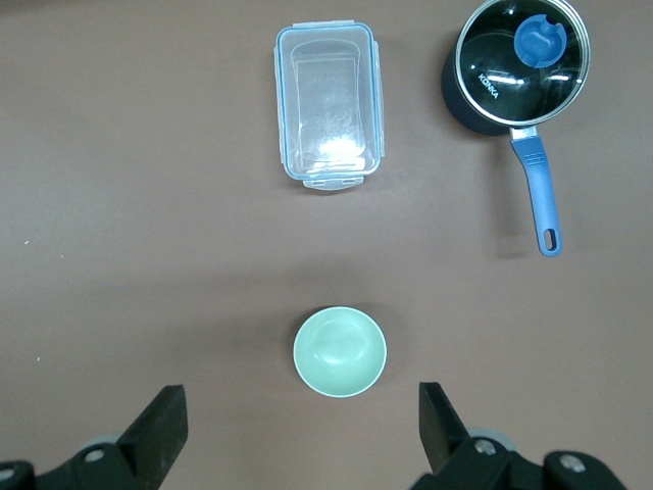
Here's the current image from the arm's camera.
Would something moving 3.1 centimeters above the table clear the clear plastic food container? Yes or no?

no

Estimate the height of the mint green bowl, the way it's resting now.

3.1 centimeters

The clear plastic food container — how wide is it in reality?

14.4 centimeters

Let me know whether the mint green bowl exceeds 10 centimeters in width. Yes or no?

yes

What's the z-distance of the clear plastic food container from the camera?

54.4 centimeters

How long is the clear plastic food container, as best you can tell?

22.5 centimeters

